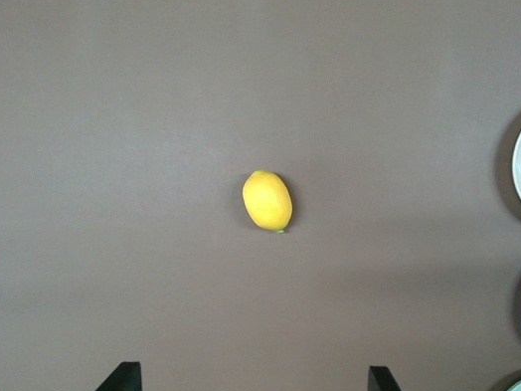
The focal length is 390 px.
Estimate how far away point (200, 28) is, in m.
0.55
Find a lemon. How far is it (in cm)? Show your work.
Position in the image: (266, 195)
Endpoints: (267, 171), (267, 229)
Size in the image = 229 − 171 = 58 px
Actual size ≈ 8.0 cm
Distance = focal length × actual size ÷ size in the image = 390 × 8.0 ÷ 58 = 53.8 cm
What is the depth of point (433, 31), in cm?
53.5
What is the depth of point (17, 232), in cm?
59.6
